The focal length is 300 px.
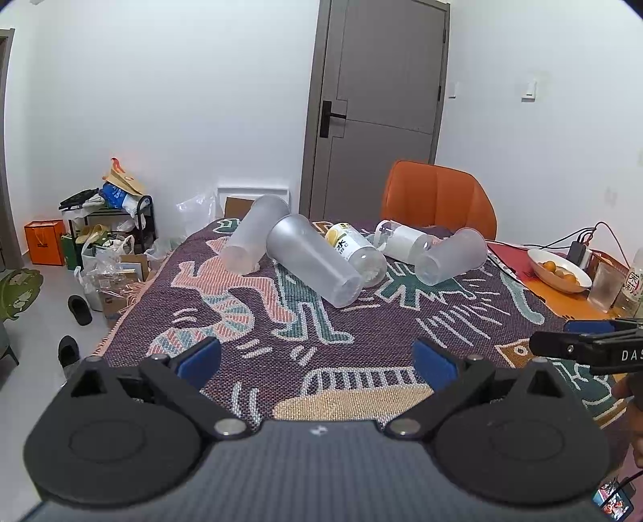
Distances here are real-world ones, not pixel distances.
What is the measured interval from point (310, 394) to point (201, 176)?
181.0cm

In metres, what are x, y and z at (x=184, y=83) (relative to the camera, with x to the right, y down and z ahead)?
(-0.834, -1.160, 1.488)

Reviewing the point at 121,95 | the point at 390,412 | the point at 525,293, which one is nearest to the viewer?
the point at 390,412

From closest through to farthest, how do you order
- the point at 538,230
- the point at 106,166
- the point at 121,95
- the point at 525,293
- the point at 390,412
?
the point at 390,412
the point at 525,293
the point at 538,230
the point at 121,95
the point at 106,166

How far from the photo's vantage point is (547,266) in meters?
0.56

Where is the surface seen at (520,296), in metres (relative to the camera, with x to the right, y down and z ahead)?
(0.364, 0.051, 0.443)

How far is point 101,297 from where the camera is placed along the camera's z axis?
1.06 m

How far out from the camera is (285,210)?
0.55m

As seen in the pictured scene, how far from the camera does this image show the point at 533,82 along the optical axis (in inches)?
32.72

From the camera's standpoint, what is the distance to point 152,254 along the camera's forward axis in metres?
1.53

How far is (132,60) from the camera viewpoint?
1.34 metres

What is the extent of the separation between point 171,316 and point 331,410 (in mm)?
221

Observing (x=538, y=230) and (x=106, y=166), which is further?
(x=106, y=166)

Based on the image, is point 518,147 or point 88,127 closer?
point 518,147

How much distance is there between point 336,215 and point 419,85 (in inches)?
40.28

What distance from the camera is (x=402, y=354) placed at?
1.041 ft

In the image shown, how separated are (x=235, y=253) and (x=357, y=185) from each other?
1522 millimetres

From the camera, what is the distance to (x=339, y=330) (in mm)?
351

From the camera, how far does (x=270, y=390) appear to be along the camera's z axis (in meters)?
0.26

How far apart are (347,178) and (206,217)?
0.89 metres

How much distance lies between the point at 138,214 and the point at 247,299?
158.5 cm

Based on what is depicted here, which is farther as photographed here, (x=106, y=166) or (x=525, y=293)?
(x=106, y=166)

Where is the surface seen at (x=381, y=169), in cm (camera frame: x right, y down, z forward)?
(40.5, -61.4, 177.6)
